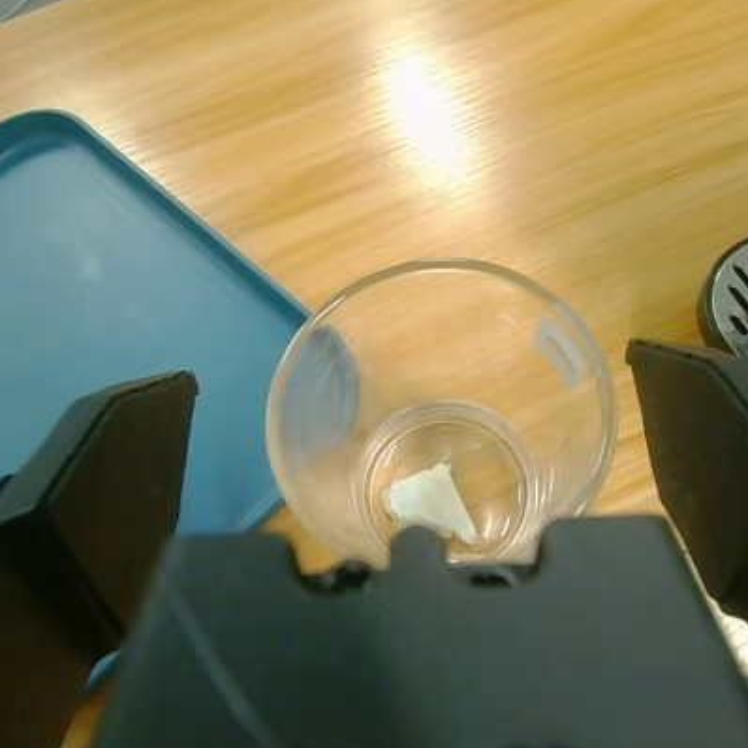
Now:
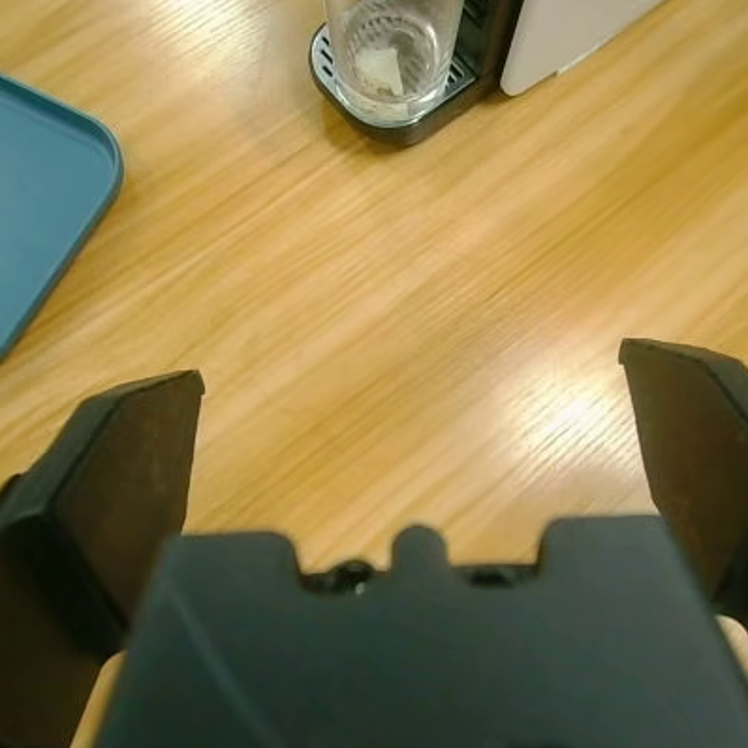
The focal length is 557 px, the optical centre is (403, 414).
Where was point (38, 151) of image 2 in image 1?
[242, 358]
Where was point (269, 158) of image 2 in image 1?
[592, 440]
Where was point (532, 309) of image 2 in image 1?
out of view
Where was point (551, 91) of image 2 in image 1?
out of view
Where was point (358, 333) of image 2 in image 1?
out of view
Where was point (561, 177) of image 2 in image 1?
out of view
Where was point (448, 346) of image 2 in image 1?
out of view
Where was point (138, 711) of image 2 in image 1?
on the gripper
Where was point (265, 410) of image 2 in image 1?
out of view
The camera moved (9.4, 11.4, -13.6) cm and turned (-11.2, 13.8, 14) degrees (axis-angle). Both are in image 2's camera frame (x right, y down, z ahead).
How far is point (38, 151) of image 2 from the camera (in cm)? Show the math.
In image 1: (242, 358)
Lens distortion: small
Without the rotation = (242, 358) rotated by (11.2, -13.8, -14) degrees = (49, 298)
Disparity in y = 298 - 151 = 147 px
Pixels from centre = 298 - 414 = -116 px
Depth = (focal length * move down - pixels from centre * move ahead) / disparity = (557 * 11.4 - (-116) * (-13.6)) / 147 = (6349.8 - 1577.6) / 147 = 4772.2 / 147 = 32.5 cm
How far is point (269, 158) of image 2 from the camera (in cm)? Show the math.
In image 1: (592, 440)
Lens distortion: small
Without the rotation = (592, 440) rotated by (11.2, -13.8, -14) degrees = (441, 303)
Disparity in x = 441 - 269 = 172 px
Pixels from centre = 441 - 403 = 38 px
Depth = (focal length * move right - pixels from centre * move ahead) / disparity = (557 * 9.4 - 38 * (-13.6)) / 172 = (5235.8 - (-516.8)) / 172 = 5752.6 / 172 = 33.4 cm
